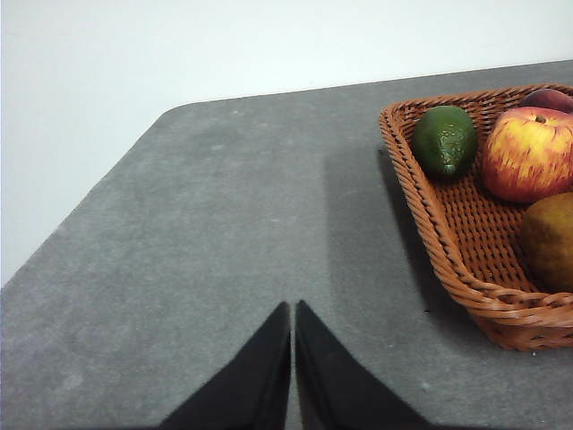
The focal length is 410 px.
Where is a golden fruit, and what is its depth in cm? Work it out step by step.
Position in the image: (549, 240)
Edges: (546, 197), (546, 286)
Apparent span = 286 - 197 = 89 px
Real span ≈ 5.6 cm
Distance = focal length · real span / apparent span = 410 · 5.6 / 89 = 25.8 cm
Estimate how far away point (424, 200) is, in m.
0.265
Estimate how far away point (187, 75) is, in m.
0.699
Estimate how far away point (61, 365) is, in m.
0.265
